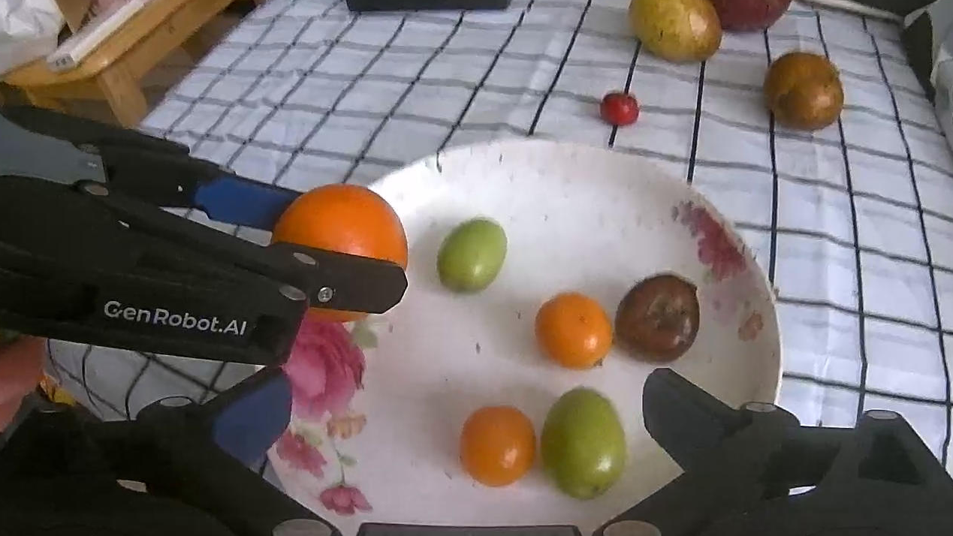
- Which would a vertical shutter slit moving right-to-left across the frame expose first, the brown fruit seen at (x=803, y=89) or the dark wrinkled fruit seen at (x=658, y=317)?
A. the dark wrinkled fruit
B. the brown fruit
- B. the brown fruit
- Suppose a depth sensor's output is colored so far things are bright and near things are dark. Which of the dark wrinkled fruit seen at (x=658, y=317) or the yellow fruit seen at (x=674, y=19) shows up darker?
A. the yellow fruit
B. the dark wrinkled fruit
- B. the dark wrinkled fruit
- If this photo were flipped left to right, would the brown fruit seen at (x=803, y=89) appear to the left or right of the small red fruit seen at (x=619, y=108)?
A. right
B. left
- B. left
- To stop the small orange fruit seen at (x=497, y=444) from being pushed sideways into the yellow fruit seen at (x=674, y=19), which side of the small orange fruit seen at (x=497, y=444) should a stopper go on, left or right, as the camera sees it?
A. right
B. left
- A. right
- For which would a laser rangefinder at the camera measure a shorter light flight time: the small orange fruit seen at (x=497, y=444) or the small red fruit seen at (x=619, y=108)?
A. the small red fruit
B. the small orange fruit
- B. the small orange fruit
